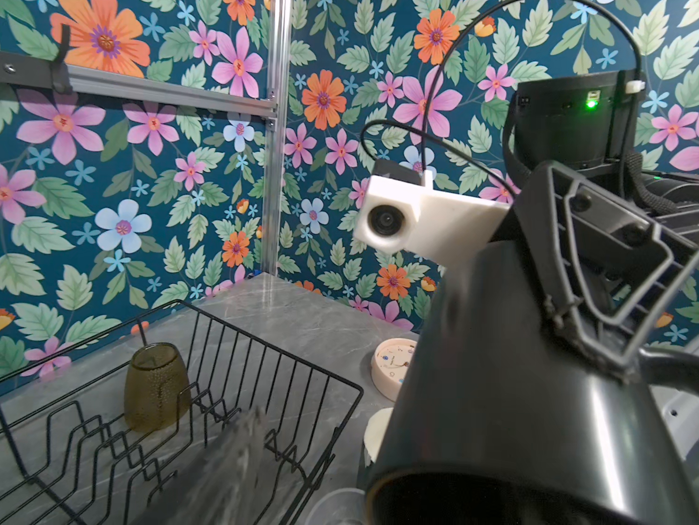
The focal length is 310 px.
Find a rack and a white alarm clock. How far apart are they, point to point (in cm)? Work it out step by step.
Rack: at (59, 463), depth ≈ 36.2 cm
White alarm clock: at (392, 358), depth ≈ 58.3 cm
Gap across the image ≈ 39.7 cm
Depth gap = 58.3 − 36.2 = 22.1 cm
Total distance = √(gap across the image² + depth gap²) = √(39.7² + 22.1²) = 45.4 cm
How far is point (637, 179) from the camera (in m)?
0.194
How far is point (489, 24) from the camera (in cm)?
57.7
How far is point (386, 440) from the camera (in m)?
0.086
